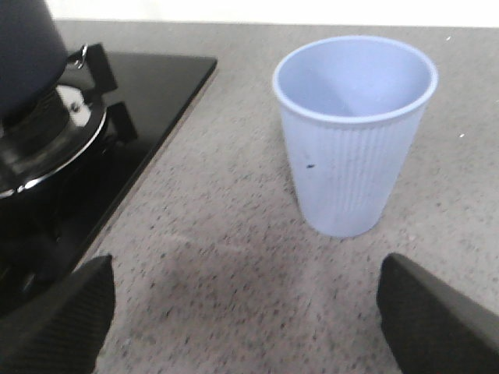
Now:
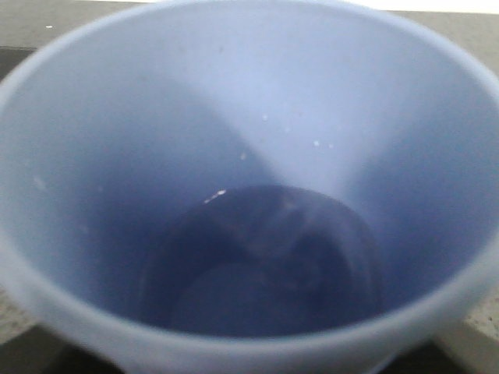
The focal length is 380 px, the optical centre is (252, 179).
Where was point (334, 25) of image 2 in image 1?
[399, 46]
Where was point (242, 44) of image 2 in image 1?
[356, 54]
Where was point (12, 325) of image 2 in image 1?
[224, 196]
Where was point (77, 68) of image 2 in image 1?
[292, 66]
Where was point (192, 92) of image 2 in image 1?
[331, 76]
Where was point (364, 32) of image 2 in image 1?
[412, 49]
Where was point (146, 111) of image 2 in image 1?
[311, 84]
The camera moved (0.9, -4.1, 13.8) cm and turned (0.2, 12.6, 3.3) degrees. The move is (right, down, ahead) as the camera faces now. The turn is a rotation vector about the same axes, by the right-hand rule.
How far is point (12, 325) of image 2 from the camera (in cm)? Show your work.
In image 1: (224, 196)
Lens distortion: small
Corrected for the turn = (224, 196) rotated by (-0.2, -12.6, -3.3) degrees = (138, 202)
Shift in x = 138 − 12 = 126 px
Pixels from centre = 138 − 252 = -114 px
Depth = (focal length × move right − pixels from centre × move ahead) / shift = (380 × 0.9 − (-114) × 13.8) / 126 = (342 − (-1573.2)) / 126 = 1915.2 / 126 = 15.2 cm
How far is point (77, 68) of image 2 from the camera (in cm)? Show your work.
In image 1: (292, 66)
Lens distortion: small
Corrected for the turn = (292, 66) rotated by (-0.2, -12.6, -3.3) degrees = (202, 67)
Shift in x = 202 − 77 = 125 px
Pixels from centre = 202 − 252 = -50 px
Depth = (focal length × move right − pixels from centre × move ahead) / shift = (380 × 0.9 − (-50) × 13.8) / 125 = (342 − (-690)) / 125 = 1032 / 125 = 8.3 cm
